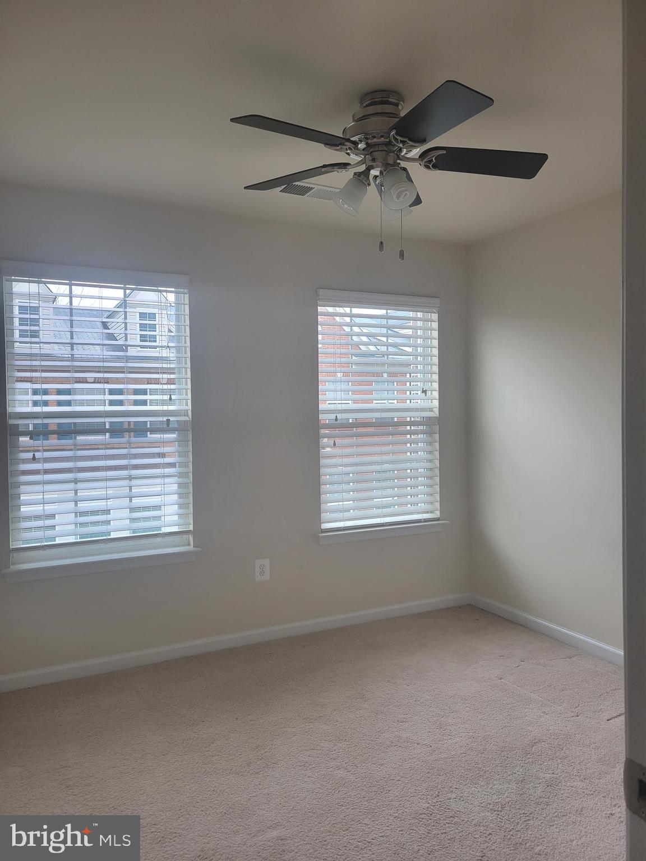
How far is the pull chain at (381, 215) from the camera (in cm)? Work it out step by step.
Endpoints: (381, 191), (381, 253)
True size ≈ 21.0 cm
Size in pixels = 253 - 191 = 62 px
Focal length ≈ 650 px
Distance = focal length * true size / size in pixels = 650 * 21.0 / 62 = 220.2 cm
